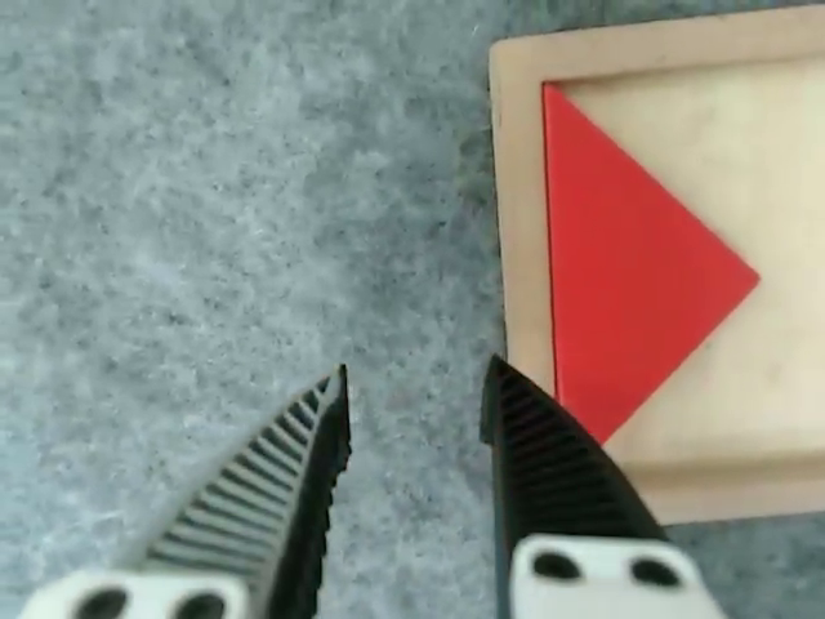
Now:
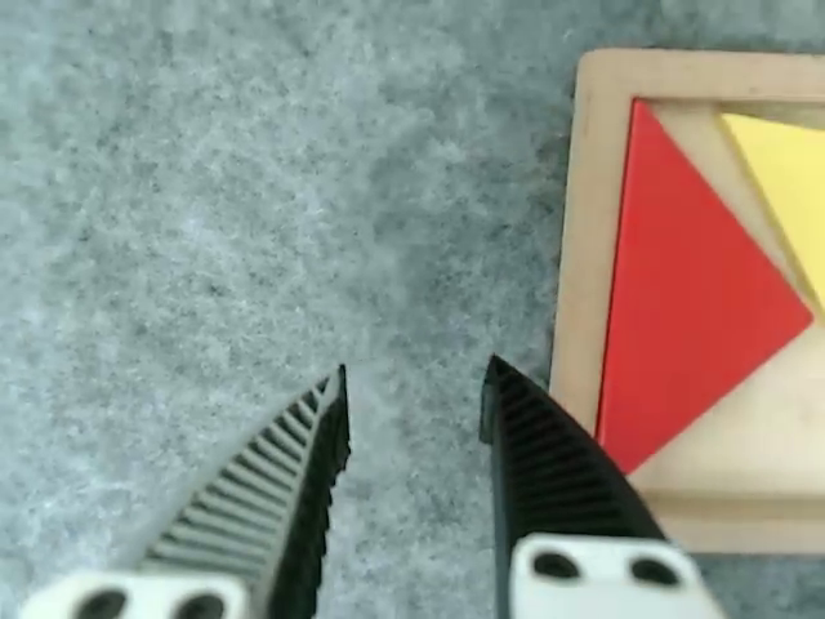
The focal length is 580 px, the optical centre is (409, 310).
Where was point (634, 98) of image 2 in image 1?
[543, 83]
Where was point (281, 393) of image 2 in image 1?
[251, 410]
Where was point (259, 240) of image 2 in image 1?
[208, 266]
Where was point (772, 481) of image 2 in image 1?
[748, 443]
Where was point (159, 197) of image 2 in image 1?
[108, 238]
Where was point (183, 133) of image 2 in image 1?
[122, 174]
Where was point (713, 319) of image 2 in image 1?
[657, 288]
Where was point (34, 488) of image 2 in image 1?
[32, 525]
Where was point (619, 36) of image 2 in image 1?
[524, 24]
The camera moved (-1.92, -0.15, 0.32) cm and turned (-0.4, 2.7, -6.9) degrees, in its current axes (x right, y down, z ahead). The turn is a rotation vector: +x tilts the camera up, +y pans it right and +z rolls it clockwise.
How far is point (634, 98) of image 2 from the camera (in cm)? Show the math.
In image 1: (543, 83)
Lens distortion: small
With the camera's turn undone = (543, 83) rotated by (0.4, -2.7, 6.9) degrees = (541, 97)
Disparity in x = 541 - 634 = -93 px
Pixels from centre = 541 - 409 = 132 px
Depth = (focal length * move right - pixels from centre * move ahead) / disparity = (580 * (-1.92) - 132 * 0.32) / (-93) = (-1113.6 - 42.24) / (-93) = -1155.84 / (-93) = 12.4 cm
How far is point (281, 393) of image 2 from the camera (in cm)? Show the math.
In image 1: (251, 410)
Lens distortion: small
With the camera's turn undone = (251, 410) rotated by (0.4, -2.7, 6.9) degrees = (211, 386)
Disparity in x = 211 - 281 = -70 px
Pixels from centre = 211 - 409 = -198 px
Depth = (focal length * move right - pixels from centre * move ahead) / disparity = (580 * (-1.92) - (-198) * 0.32) / (-70) = (-1113.6 - (-63.36)) / (-70) = -1050.24 / (-70) = 15.0 cm
